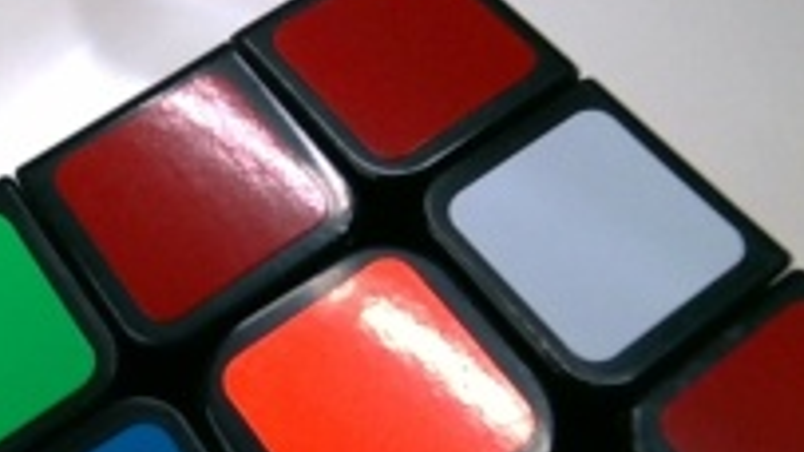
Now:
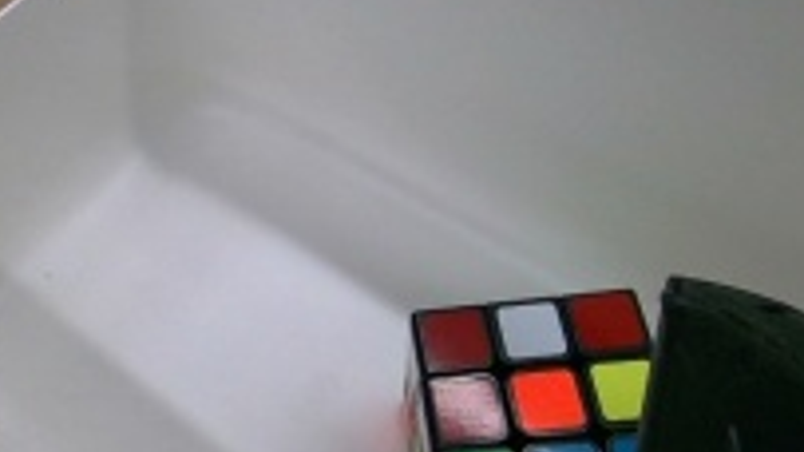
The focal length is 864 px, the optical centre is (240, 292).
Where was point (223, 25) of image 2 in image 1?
out of view
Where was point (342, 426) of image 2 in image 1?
hidden
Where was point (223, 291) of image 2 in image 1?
hidden
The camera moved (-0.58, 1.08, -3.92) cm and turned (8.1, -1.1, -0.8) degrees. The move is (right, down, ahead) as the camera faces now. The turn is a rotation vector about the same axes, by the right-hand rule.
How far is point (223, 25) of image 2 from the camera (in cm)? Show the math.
In image 1: out of view, so can't triangulate
Depth by eye: about 30.5 cm
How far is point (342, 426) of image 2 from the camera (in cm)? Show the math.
In image 1: hidden, so can't triangulate
Depth by eye: about 26.5 cm
